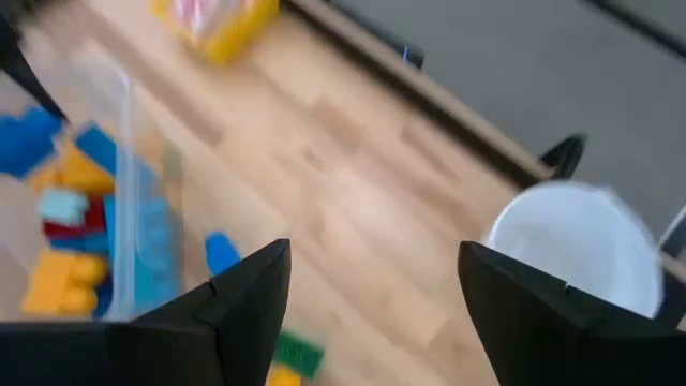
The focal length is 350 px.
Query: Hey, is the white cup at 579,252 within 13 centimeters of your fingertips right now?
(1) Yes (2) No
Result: (2) No
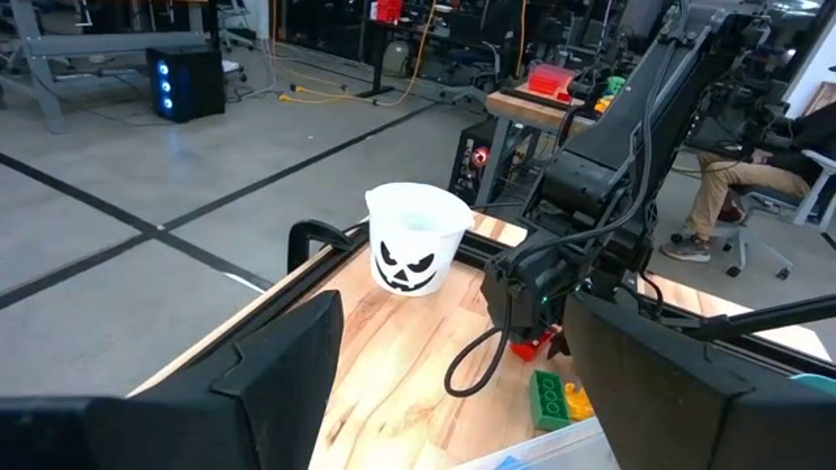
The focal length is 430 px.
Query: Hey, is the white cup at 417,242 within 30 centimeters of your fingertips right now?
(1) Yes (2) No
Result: (2) No
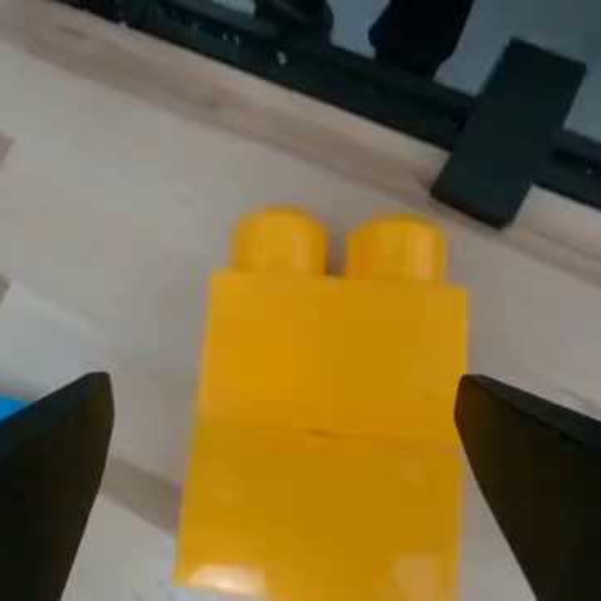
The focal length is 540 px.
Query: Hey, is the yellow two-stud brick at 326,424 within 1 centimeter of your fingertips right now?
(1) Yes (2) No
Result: (2) No
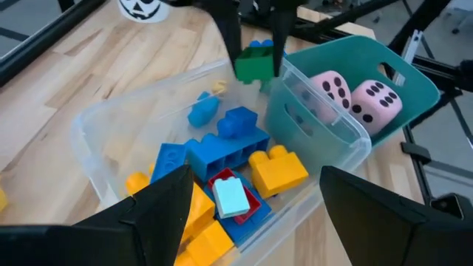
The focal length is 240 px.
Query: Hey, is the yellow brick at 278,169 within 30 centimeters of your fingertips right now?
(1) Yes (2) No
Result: (1) Yes
